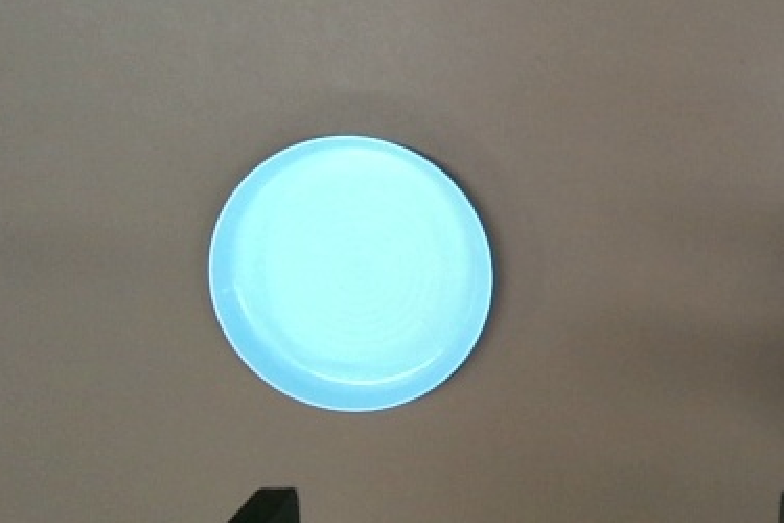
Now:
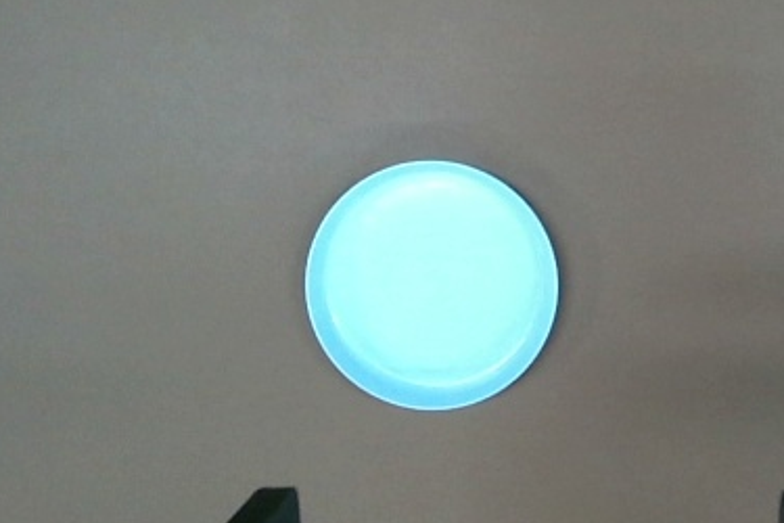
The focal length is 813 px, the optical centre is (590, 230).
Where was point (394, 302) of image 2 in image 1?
[309, 286]
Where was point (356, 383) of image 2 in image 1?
[258, 368]
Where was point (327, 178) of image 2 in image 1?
[248, 139]
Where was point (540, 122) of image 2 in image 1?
[497, 108]
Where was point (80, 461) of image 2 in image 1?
out of view
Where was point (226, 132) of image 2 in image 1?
[138, 71]
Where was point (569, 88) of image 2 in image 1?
[534, 75]
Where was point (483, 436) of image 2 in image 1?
[392, 441]
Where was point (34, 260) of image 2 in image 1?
out of view
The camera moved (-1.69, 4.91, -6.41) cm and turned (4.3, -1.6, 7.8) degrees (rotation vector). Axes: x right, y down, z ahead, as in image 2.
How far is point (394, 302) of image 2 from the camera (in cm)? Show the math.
Same point in image 1: (309, 286)
Lens distortion: small
Corrected for the turn = (309, 286) rotated by (-4.3, 1.6, -7.8) degrees = (346, 383)
Shift in y = 383 - 302 = 81 px
Pixels from centre = 383 - 230 = 153 px
Depth = (focal length · move down - pixels from centre · move ahead) / shift = (813 · 4.91 - 153 · (-6.41)) / 81 = (3991.83 - (-980.73)) / 81 = 4972.56 / 81 = 61.4 cm
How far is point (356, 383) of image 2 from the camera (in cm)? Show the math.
Same point in image 1: (258, 368)
Lens distortion: small
Corrected for the turn = (258, 368) rotated by (-4.3, 1.6, -7.8) degrees = (305, 473)
Shift in y = 473 - 383 = 90 px
Pixels from centre = 473 - 230 = 243 px
Depth = (focal length · move down - pixels from centre · move ahead) / shift = (813 · 4.91 - 243 · (-6.41)) / 90 = (3991.83 - (-1557.63)) / 90 = 5549.46 / 90 = 61.7 cm
